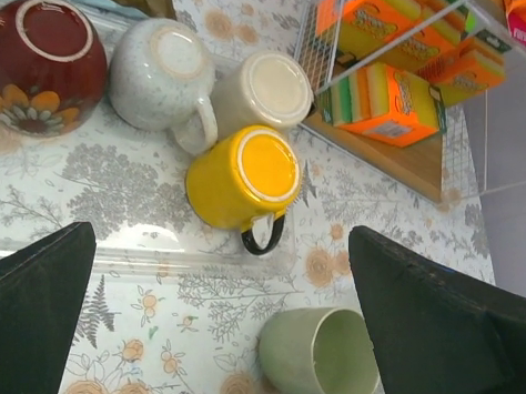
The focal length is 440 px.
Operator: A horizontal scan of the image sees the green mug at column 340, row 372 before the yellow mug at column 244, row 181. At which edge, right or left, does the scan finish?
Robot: left
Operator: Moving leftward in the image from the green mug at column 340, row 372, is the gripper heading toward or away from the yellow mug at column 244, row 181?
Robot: toward
